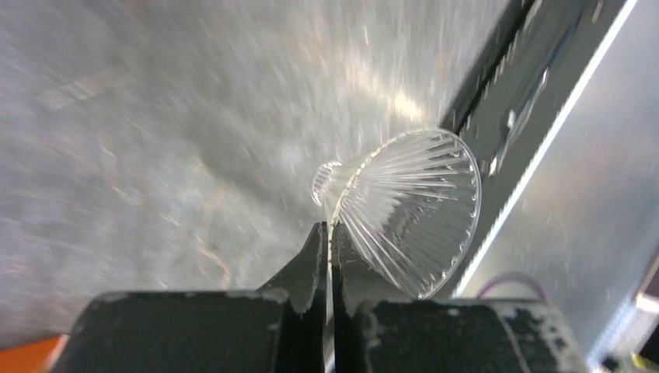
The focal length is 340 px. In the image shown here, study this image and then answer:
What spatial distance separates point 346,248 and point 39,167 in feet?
1.003

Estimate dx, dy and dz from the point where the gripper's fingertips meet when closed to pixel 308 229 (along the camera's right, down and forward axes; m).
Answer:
(-0.026, 0.028, 0.217)

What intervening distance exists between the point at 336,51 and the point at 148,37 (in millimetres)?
165

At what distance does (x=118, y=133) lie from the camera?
29.0 centimetres

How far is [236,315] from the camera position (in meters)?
0.032

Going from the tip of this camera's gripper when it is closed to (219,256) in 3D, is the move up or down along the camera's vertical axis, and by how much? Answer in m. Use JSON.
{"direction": "down", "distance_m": 0.052}

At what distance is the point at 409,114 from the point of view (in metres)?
0.368

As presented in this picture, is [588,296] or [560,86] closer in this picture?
[560,86]

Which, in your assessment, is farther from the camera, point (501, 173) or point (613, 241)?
point (613, 241)

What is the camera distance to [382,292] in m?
0.075

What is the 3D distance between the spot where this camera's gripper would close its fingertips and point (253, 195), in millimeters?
206

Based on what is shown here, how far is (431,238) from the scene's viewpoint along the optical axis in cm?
18.3

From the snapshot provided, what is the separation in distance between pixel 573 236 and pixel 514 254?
10.9cm

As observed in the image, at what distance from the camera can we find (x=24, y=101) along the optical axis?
0.869 ft

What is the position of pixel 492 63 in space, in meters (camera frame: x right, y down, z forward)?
(0.181, -0.143, 0.384)

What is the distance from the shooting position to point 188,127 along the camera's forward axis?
0.305 m

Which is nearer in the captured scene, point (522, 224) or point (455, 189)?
point (455, 189)

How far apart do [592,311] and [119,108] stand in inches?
28.46

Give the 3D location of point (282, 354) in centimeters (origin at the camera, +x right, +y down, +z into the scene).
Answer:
(-0.6, 1.8, 3.7)

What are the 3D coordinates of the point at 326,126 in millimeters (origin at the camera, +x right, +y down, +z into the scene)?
(-8, -62, 344)

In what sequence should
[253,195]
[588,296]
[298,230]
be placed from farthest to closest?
[588,296], [298,230], [253,195]

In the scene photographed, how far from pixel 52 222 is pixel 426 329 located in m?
0.366

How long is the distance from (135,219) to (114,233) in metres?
0.022

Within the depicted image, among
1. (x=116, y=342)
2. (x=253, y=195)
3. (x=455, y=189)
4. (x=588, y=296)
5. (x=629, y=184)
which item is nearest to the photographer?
(x=116, y=342)

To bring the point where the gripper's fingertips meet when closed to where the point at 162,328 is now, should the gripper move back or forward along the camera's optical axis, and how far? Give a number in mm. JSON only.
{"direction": "back", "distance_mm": 118}

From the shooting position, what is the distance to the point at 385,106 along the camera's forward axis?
0.357 m

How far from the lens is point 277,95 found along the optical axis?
0.321 meters
